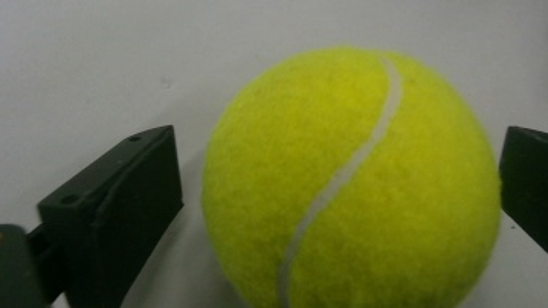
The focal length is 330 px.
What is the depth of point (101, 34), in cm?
12.1
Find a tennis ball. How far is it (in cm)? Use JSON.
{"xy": [350, 198], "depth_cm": 5.0}
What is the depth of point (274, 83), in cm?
6.4
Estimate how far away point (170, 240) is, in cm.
9.9
